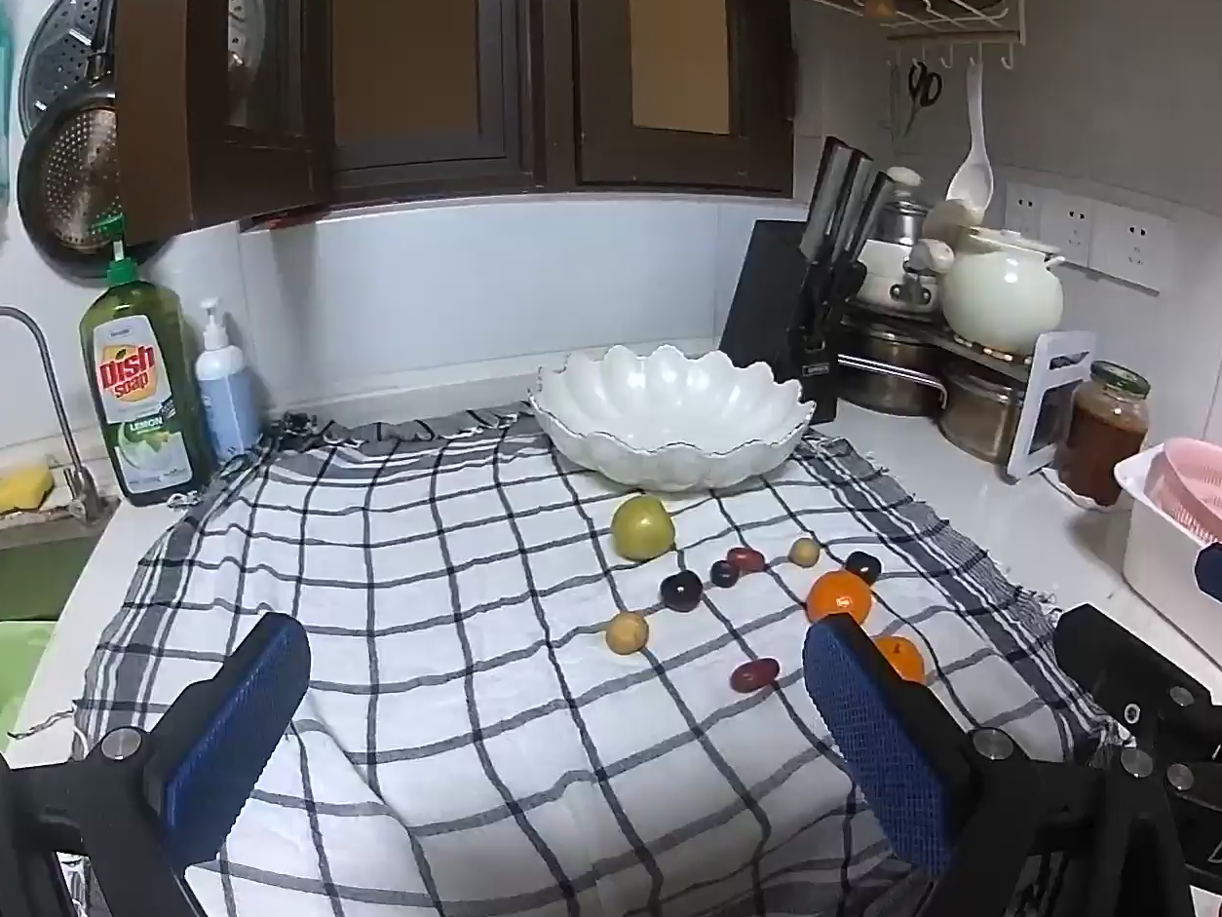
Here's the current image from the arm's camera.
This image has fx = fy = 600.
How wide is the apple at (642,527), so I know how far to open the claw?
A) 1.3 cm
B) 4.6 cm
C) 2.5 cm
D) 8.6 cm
B) 4.6 cm
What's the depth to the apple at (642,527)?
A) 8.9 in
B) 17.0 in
B) 17.0 in
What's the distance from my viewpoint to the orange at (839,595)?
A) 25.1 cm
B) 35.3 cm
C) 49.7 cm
B) 35.3 cm
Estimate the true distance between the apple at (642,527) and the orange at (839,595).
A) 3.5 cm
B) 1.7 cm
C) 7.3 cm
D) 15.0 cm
D) 15.0 cm
